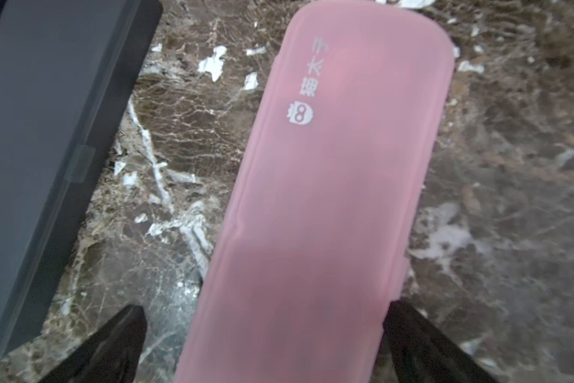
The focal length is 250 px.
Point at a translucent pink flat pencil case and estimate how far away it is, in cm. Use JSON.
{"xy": [331, 185], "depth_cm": 10.5}
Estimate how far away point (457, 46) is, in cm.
12.1
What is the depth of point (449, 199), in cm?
11.5
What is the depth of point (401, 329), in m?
0.09
